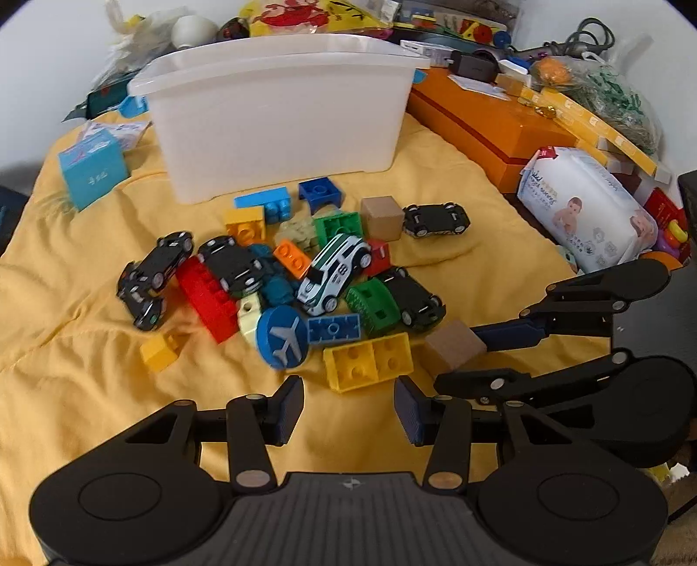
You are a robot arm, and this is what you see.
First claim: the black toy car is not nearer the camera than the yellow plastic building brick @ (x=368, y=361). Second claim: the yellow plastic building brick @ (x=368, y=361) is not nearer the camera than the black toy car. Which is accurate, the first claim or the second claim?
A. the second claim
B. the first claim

B. the first claim

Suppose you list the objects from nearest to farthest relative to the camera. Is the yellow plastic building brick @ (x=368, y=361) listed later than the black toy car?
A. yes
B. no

B. no

